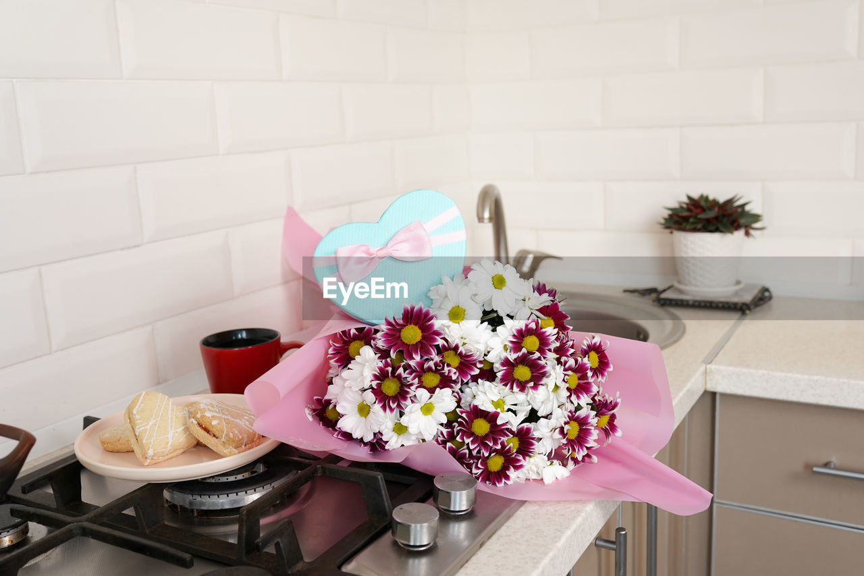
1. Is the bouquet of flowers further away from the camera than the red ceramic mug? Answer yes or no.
No
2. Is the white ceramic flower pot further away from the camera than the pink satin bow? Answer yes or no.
Yes
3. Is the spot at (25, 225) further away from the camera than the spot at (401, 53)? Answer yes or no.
No
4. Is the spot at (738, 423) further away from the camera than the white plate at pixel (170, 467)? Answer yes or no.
Yes
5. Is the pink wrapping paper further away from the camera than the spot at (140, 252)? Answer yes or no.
No
